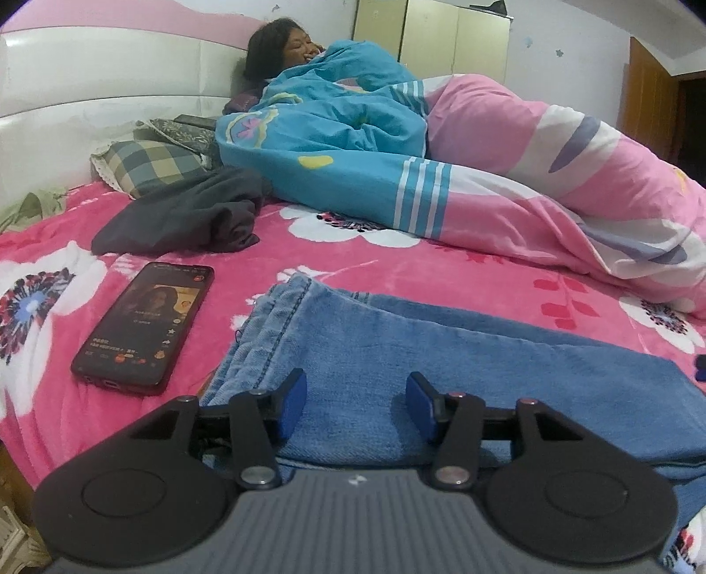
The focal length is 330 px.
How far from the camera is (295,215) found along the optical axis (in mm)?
504

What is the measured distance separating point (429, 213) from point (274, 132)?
12.64 inches

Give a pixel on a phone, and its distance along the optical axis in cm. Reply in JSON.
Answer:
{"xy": [144, 325], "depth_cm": 20.8}

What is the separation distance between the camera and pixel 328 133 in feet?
1.853

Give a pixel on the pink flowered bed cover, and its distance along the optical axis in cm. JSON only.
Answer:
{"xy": [441, 274], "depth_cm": 39.8}

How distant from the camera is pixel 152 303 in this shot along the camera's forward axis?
0.759ft

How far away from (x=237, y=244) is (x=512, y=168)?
47.0 centimetres

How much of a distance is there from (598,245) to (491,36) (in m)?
2.057

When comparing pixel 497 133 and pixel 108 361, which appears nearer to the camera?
pixel 108 361

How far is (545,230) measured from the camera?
472 mm

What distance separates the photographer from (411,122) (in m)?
0.607

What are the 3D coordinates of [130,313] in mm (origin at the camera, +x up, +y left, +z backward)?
(-8, 174, -214)

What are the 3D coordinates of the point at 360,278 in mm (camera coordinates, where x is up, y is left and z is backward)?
(26, -7, -351)

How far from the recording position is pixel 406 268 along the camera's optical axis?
1.310 ft

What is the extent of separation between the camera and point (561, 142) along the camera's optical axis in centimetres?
42.3

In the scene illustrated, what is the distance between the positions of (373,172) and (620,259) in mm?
448

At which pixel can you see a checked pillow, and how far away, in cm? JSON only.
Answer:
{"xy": [146, 166], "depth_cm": 50.9}

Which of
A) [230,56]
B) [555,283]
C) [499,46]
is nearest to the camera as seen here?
[555,283]

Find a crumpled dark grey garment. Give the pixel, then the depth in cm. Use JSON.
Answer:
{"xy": [185, 217], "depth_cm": 31.6}

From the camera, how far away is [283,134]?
0.540 meters

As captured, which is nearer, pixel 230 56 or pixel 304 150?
pixel 304 150
